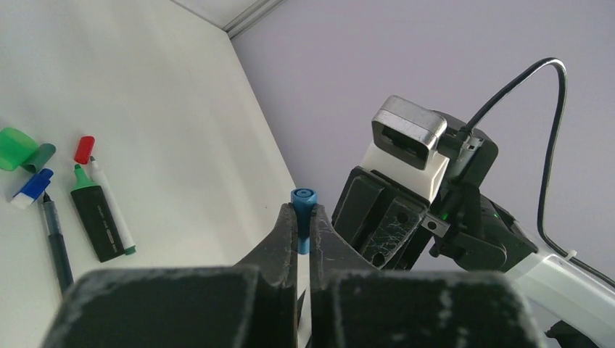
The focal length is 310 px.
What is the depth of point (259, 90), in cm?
81.7
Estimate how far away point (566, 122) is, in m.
0.60
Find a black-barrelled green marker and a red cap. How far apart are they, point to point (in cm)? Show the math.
Black-barrelled green marker: pixel (98, 221), depth ~ 29.4 cm
Red cap: pixel (85, 148), depth ~ 31.8 cm
Difference in the image plane ~ 7.7 cm
Depth difference = 31.8 - 29.4 = 2.4 cm
Distance = sqrt(difference in the image plane**2 + depth difference**2) = sqrt(7.7**2 + 2.4**2) = 8.1 cm
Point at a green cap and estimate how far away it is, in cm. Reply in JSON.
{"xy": [18, 148], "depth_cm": 26.2}
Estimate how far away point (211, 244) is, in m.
0.43
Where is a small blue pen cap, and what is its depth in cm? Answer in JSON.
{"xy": [304, 201], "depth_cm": 13.5}
